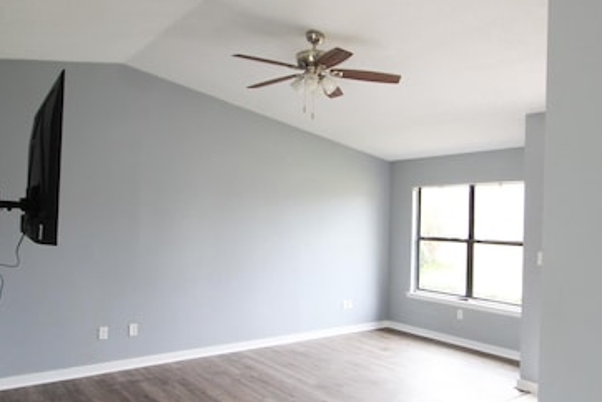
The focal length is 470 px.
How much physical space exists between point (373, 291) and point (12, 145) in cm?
450

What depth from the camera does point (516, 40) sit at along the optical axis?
2.96m

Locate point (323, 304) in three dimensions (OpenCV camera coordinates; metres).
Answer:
(0.30, 1.34, 5.88)

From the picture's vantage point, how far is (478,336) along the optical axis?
207 inches

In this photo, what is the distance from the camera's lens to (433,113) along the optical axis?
4.47 m

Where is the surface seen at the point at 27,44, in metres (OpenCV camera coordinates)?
(-2.04, -1.17, 3.66)

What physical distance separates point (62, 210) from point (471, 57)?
11.9 feet

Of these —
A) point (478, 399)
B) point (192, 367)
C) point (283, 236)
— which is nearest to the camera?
point (478, 399)

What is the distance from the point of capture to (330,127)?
5518 mm

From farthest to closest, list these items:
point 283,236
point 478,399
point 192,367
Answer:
point 283,236 → point 192,367 → point 478,399

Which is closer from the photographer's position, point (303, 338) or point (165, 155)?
point (165, 155)

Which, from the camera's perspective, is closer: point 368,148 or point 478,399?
point 478,399

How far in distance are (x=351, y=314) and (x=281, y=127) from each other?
2624 mm

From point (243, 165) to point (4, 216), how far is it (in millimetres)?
2316

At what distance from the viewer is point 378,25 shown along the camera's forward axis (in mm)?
3087

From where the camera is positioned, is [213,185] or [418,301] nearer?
[213,185]

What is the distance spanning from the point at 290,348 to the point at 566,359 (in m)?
4.51

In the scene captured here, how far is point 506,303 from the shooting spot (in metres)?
5.22

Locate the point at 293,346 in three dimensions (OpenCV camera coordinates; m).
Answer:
(-0.08, 1.71, 5.37)

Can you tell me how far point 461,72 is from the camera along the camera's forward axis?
352 centimetres

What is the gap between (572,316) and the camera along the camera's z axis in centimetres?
104

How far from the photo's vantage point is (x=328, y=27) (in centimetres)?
319

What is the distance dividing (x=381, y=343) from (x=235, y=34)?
12.8 feet
